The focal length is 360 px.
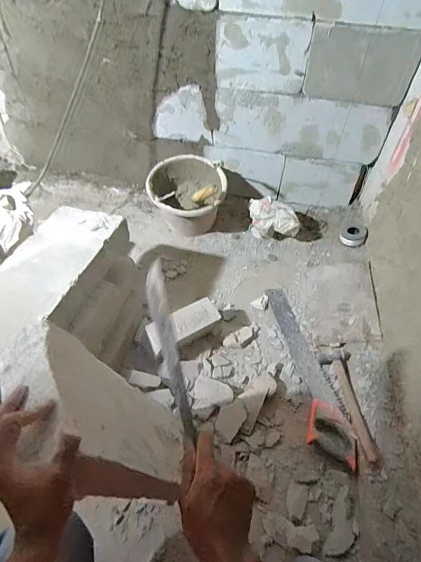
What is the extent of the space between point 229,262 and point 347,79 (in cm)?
67.8

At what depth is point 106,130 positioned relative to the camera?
52.86 inches

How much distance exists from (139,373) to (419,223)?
0.783 meters

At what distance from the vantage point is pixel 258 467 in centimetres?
82.3

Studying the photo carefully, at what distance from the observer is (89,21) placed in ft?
3.591

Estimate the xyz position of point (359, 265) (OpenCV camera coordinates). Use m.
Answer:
(0.489, -0.050, 1.172)

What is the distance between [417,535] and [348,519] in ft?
0.434

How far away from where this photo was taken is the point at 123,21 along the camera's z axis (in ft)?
3.486

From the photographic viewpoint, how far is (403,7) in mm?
932

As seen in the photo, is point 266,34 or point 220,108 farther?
point 220,108

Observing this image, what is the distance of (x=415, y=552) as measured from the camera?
670 millimetres

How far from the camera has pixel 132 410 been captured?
1.924 feet

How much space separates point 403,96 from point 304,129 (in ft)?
0.998

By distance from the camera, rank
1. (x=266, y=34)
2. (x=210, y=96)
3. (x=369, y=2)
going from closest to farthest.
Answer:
(x=369, y=2), (x=266, y=34), (x=210, y=96)

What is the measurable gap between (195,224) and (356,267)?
0.585m

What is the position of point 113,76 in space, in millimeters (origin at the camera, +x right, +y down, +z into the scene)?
(-324, -685, 1194)

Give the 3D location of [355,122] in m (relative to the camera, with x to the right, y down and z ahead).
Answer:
(0.484, -0.527, 1.186)

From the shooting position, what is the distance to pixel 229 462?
32.53 inches

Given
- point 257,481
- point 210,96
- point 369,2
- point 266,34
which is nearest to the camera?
point 257,481

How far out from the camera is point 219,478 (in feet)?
1.340

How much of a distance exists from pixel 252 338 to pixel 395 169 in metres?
0.680

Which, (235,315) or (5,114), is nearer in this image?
(235,315)

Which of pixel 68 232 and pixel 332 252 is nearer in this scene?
pixel 68 232
